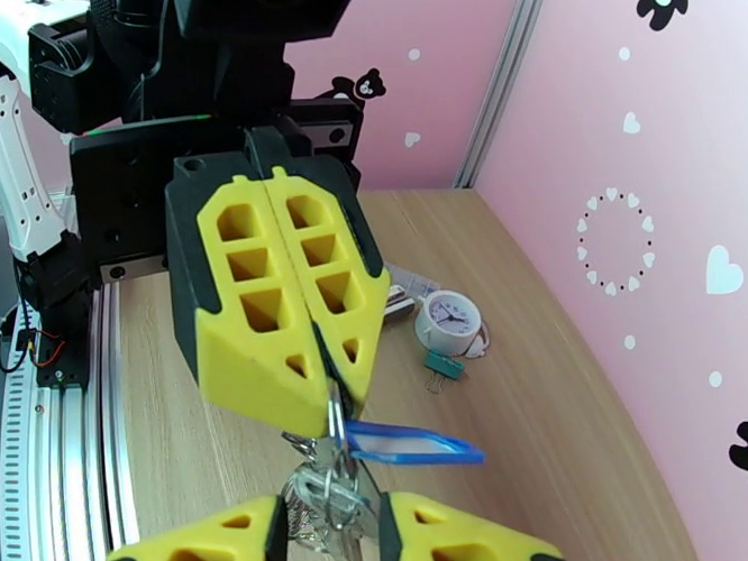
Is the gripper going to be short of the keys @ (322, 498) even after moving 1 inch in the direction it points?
Nope.
